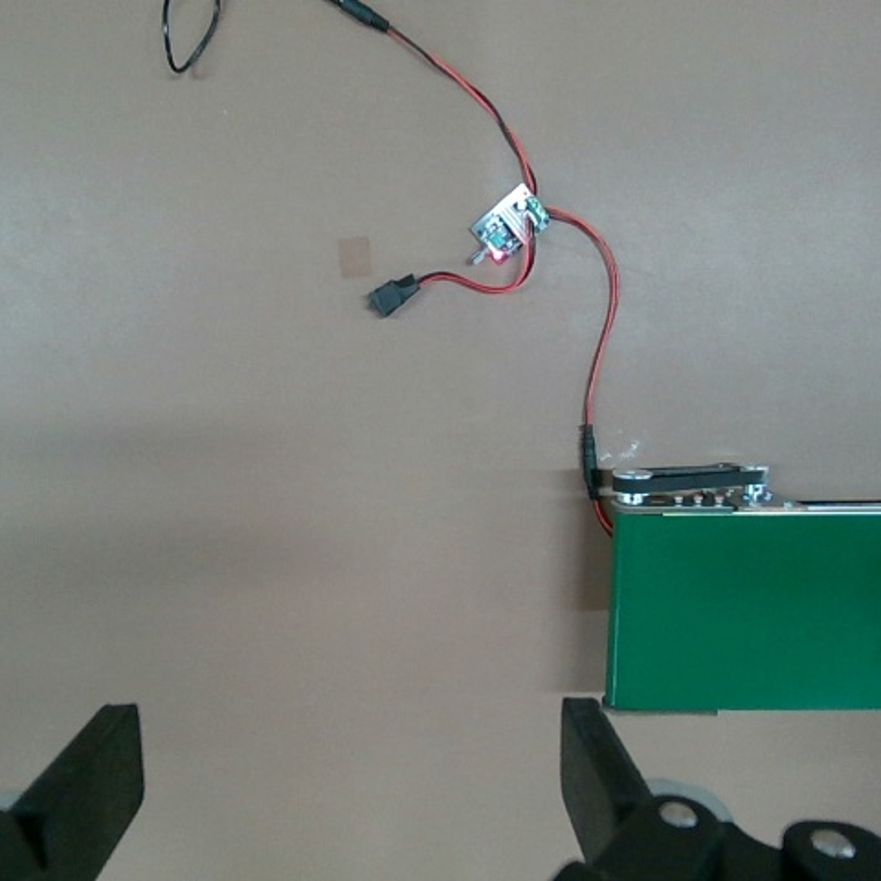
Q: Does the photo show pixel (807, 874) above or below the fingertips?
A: Below
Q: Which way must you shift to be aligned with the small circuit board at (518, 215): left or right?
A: Right
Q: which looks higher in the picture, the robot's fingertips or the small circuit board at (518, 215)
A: The small circuit board at (518, 215)
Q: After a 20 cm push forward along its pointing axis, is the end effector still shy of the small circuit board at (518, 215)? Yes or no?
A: Yes
